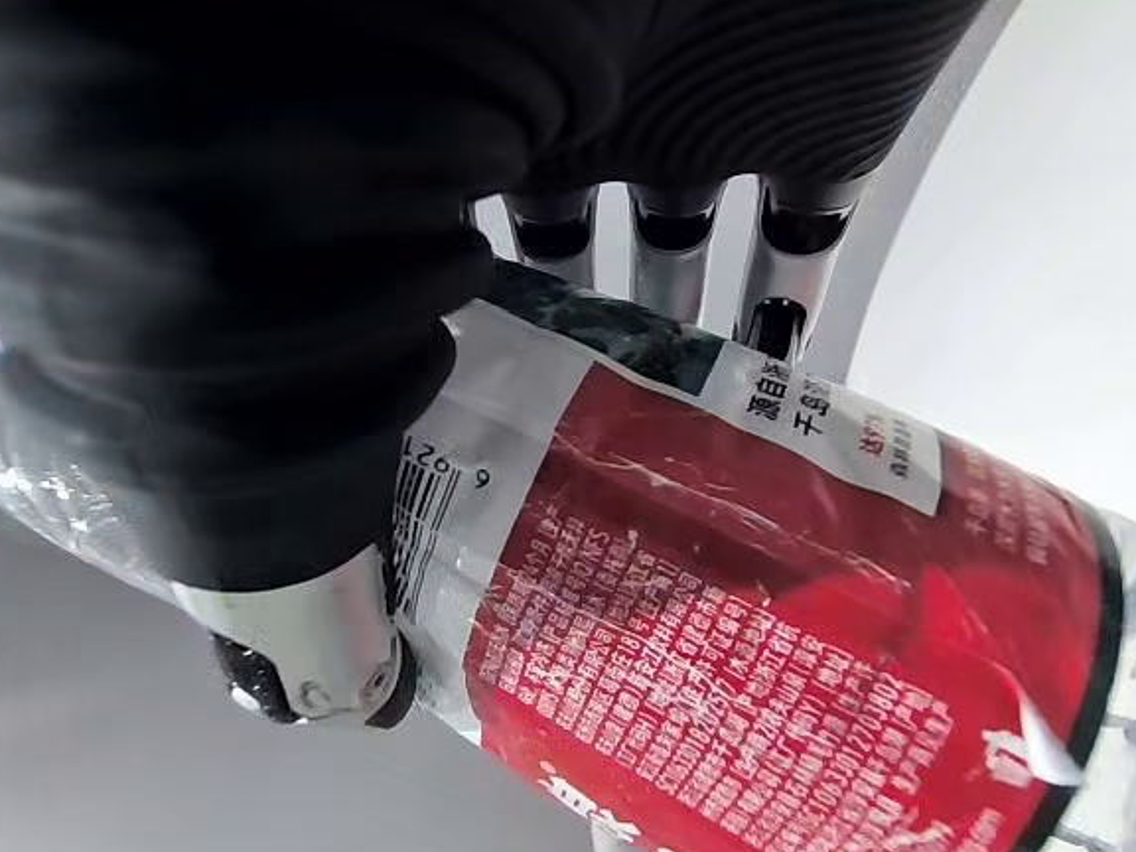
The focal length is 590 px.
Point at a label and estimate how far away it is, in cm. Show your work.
Position in the image: (797, 655)
Endpoints: (512, 523), (1073, 780)
Size in the image = √((1073 − 512)² + (780 − 523)²) = 617 px
Actual size ≈ 7.3 cm
Distance from the camera = focal length × actual size ÷ size in the image = 590 × 7.3 ÷ 617 = 7.0 cm
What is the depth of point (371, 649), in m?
0.08
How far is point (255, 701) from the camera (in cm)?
8.1
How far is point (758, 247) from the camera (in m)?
0.12
